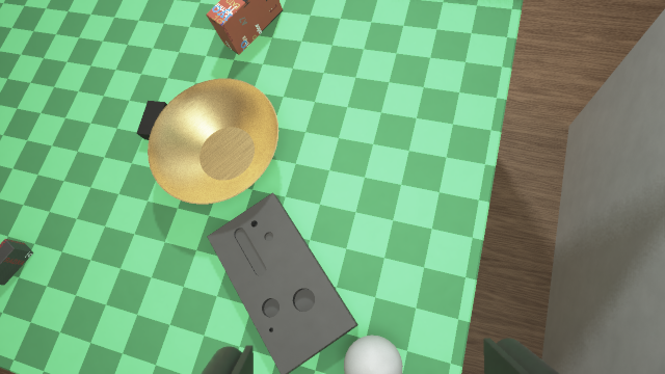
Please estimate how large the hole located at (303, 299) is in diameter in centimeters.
2.4 cm
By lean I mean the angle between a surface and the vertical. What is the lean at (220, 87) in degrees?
36°
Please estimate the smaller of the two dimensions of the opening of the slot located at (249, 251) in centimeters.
1.4 cm
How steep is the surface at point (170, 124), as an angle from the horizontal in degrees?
50°
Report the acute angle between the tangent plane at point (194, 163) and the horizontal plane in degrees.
38°
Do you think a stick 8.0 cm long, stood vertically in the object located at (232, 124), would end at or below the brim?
no
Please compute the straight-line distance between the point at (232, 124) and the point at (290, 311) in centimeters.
24.9 cm
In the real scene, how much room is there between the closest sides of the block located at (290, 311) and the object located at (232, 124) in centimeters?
2.2 cm
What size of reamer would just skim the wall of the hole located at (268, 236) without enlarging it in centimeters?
1.1 cm
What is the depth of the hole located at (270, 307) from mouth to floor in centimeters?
0.8 cm
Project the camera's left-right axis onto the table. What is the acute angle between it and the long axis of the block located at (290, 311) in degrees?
57°
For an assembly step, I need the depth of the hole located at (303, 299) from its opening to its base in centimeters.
0.9 cm
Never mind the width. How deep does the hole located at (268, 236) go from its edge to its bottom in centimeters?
0.4 cm
